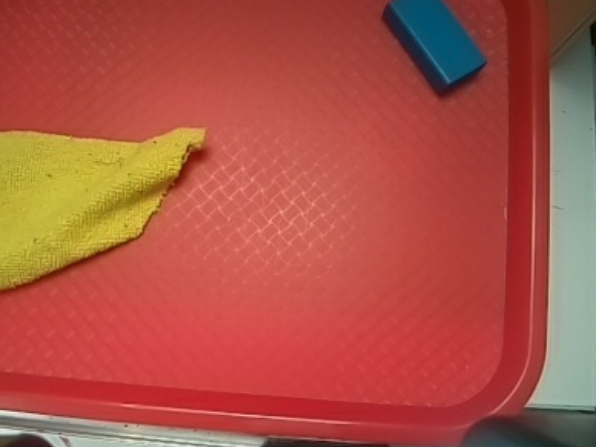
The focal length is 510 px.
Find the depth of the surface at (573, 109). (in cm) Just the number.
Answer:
37.5
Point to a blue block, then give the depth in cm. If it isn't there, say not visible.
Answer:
(435, 37), 36.0 centimetres
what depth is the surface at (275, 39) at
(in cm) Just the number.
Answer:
36.5
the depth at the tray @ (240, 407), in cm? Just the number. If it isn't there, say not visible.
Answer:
30.1
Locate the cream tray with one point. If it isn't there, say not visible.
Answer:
not visible
